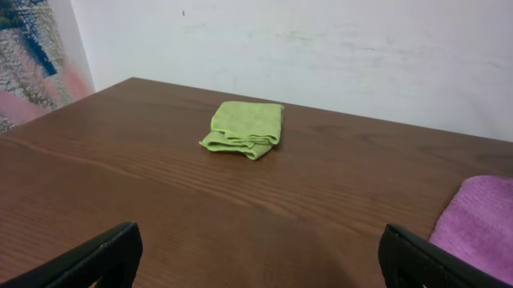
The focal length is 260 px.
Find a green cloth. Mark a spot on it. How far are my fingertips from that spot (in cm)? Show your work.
Where the fingertips would meet: pixel (256, 236), depth ≈ 9.5 cm
Green cloth: pixel (246, 122), depth ≈ 45.0 cm
Ahead = object depth − fingertip depth = 45.0 − 9.5 = 35.5 cm
Right of the fingertips ≈ -2.0 cm
Down from the fingertips ≈ -7.1 cm
Total distance = √(ahead² + right² + down²) = √(35.5² + (-2.0)² + (-7.1)²) = 36.3 cm
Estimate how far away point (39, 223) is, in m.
0.29
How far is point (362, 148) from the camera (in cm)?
47.5
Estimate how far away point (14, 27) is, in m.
0.61
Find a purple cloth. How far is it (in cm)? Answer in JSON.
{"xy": [473, 233], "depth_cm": 32.0}
